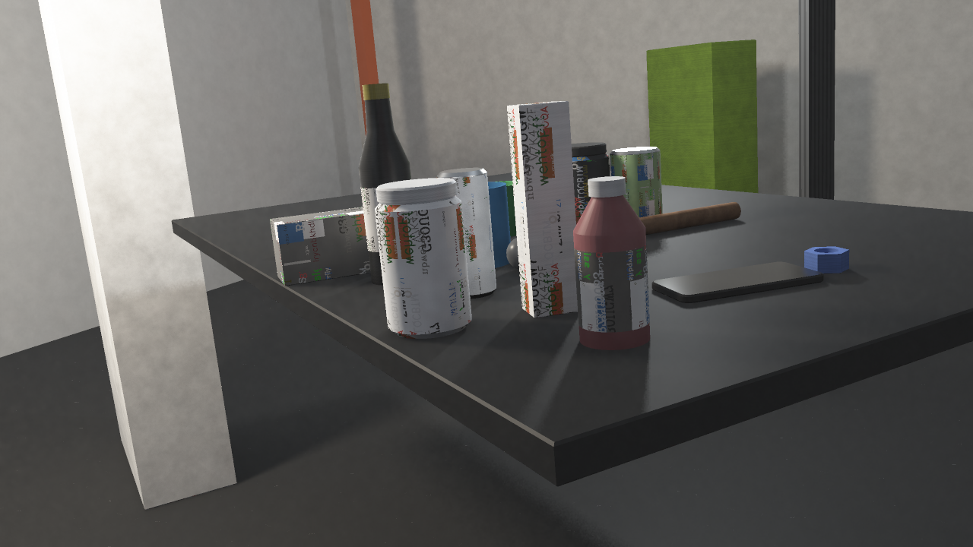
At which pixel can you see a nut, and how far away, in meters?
(827, 259), 0.863 meters

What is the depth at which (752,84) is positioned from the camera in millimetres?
3231

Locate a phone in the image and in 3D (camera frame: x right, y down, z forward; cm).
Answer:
[736,282], at (24.7, 0.9, 82.9)

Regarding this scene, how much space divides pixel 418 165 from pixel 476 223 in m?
4.430

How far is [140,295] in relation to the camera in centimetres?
189.1

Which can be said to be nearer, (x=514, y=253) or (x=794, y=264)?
(x=794, y=264)

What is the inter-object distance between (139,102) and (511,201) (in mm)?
1040

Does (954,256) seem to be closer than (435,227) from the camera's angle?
No

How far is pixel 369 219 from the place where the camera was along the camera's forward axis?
3.191 feet

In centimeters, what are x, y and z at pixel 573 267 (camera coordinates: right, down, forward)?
(8.2, -0.6, 79.1)

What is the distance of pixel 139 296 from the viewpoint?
1890 mm

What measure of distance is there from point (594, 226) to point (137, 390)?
5.132 feet

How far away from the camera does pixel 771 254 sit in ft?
3.192

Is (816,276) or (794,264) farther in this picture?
(794,264)

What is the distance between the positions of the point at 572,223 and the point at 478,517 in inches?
46.43

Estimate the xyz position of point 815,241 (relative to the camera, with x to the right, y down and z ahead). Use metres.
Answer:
(0.402, -0.039, 1.023)

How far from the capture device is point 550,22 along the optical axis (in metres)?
4.598

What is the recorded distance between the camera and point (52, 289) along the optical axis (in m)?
3.593

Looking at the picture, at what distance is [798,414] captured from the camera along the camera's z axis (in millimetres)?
2200
